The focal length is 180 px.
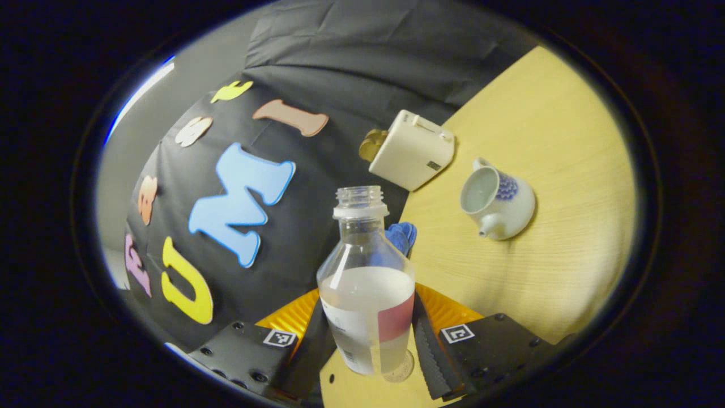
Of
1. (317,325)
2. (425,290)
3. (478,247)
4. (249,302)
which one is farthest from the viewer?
(249,302)

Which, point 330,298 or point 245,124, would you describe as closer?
point 330,298

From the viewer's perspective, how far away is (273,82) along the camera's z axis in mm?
466

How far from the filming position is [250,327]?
0.195 feet

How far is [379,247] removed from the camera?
100 millimetres

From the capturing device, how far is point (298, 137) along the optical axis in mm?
515

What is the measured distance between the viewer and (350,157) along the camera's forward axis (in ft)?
1.78

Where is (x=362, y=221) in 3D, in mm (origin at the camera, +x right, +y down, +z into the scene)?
(0, 8, 98)

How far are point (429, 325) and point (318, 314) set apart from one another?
6.6cm

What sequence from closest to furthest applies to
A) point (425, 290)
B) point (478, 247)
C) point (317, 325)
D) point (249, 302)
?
point (317, 325), point (425, 290), point (478, 247), point (249, 302)

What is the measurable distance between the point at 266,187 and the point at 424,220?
46.4 cm

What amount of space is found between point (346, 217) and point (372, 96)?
23.02 inches

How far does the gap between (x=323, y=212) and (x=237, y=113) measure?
1.854ft

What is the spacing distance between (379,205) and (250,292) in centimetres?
55.3

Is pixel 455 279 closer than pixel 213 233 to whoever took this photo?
Yes

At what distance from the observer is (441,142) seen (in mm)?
355

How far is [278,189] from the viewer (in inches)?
19.99

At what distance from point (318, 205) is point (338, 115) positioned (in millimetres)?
334

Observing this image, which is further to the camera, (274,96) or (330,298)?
(274,96)

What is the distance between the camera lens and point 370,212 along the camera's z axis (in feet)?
0.32

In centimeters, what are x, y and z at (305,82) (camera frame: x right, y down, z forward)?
(-20.5, -50.8, 47.2)

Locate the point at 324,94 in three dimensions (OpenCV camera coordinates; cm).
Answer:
(-12.8, -43.1, 48.6)

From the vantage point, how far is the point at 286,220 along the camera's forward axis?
0.50 m
